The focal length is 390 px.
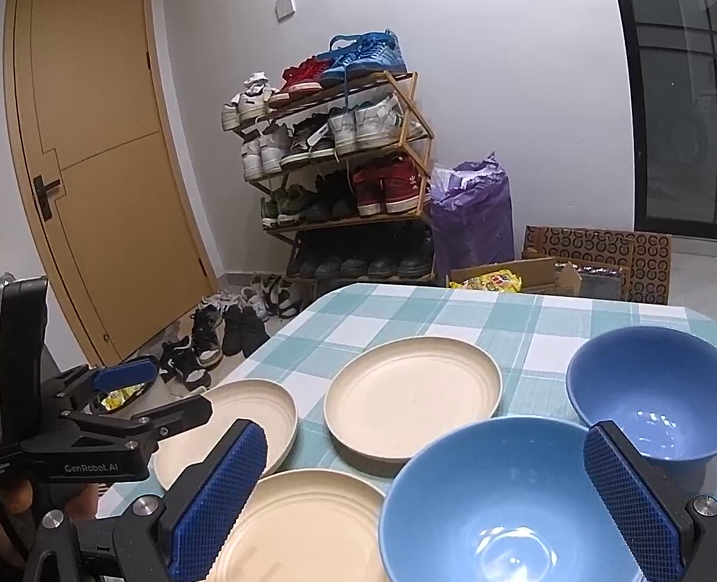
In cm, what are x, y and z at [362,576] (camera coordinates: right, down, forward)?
(-0.6, 22.1, 24.3)

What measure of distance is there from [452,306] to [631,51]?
159.4cm

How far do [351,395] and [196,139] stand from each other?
6.631 feet

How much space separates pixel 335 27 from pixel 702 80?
158.4 cm

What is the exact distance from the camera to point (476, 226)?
39.40 inches

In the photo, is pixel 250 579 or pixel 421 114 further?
pixel 421 114

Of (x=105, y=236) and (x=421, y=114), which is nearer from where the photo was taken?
(x=421, y=114)

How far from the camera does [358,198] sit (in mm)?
1212

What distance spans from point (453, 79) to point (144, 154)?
64.45 inches

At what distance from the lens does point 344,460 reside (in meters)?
0.369

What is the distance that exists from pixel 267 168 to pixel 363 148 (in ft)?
1.242

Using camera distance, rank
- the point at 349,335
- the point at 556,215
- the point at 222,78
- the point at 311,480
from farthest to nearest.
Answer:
the point at 222,78 > the point at 556,215 > the point at 349,335 > the point at 311,480

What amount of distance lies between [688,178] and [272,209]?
72.52 inches

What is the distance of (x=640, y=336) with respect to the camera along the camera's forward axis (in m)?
0.297

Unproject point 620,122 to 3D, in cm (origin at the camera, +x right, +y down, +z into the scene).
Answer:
(74.2, -52.3, 87.0)

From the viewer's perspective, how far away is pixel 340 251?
56.78 inches

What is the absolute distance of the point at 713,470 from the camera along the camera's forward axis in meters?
0.207

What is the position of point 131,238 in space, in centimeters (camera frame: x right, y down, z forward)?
(-123.2, -29.3, 181.2)

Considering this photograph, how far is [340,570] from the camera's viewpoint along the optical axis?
252 mm

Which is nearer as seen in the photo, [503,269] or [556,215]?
[503,269]

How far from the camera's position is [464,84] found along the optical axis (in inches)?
42.75

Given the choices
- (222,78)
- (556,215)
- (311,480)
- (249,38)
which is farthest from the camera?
(222,78)

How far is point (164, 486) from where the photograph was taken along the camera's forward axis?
34.7 cm
